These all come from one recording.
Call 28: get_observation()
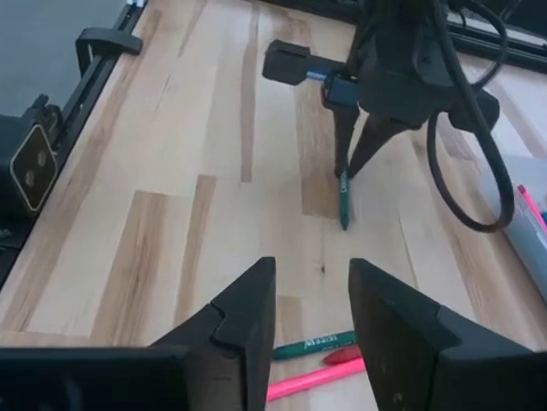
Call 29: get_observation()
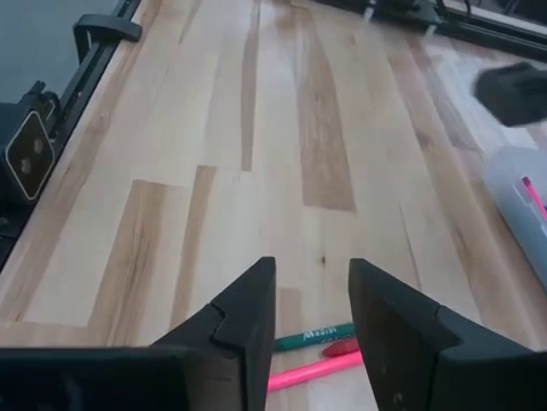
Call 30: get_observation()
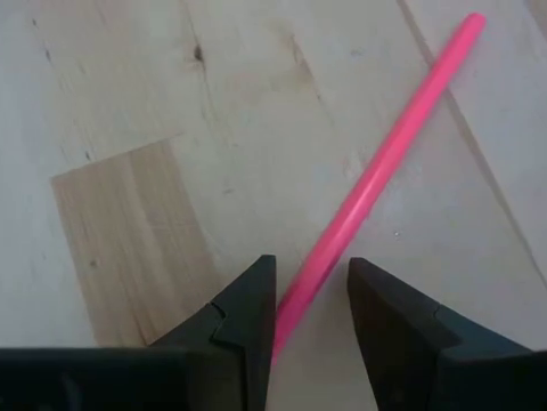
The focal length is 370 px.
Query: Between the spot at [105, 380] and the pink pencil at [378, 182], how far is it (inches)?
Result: 3.4
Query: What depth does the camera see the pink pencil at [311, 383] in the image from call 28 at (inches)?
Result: 8.5
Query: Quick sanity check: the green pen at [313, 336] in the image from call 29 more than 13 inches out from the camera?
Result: No.
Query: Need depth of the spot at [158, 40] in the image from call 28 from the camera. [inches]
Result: 16.5
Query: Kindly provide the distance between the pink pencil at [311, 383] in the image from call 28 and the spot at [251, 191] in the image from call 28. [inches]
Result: 6.0
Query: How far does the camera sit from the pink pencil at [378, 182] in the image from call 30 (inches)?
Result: 4.1
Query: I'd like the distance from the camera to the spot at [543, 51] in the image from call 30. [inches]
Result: 4.7
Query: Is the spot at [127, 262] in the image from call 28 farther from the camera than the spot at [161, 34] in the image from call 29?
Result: No.
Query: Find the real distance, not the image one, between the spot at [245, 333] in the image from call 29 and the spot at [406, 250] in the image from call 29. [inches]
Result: 10.2
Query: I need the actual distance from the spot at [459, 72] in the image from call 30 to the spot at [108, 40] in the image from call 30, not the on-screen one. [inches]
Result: 4.2
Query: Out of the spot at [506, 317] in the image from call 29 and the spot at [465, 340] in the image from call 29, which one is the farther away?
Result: spot at [506, 317] in the image from call 29
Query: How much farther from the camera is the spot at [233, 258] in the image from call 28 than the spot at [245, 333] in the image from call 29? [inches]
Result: 7.8
